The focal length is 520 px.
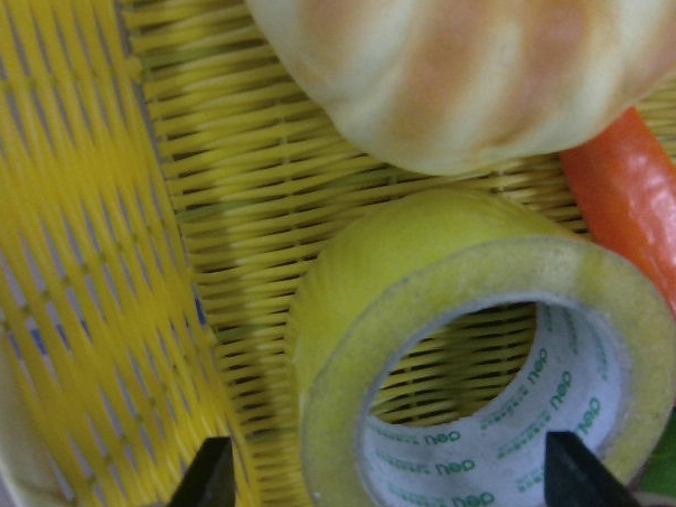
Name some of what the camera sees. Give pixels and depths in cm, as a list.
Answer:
- orange carrot (647, 245): 15.6 cm

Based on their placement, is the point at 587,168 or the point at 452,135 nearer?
the point at 452,135

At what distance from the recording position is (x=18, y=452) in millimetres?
113

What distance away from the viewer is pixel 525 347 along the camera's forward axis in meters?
0.20

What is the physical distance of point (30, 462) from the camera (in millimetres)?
115

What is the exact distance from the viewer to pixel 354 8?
0.355ft

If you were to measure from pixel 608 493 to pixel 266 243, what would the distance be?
0.11 m

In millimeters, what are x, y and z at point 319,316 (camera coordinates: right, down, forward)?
(-5, 17, 145)

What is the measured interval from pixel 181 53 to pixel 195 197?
4.1 centimetres

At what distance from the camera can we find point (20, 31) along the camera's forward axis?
0.12 metres

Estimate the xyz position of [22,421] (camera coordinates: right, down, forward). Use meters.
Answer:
(-0.069, 0.037, 0.114)

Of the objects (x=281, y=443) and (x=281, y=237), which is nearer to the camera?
(x=281, y=237)

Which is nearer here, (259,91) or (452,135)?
(452,135)

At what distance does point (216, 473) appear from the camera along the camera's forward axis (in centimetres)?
12.7

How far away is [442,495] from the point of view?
0.561 ft

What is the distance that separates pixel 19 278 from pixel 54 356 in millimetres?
20

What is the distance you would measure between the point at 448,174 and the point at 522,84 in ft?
0.09

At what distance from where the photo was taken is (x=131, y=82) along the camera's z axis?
14.5cm
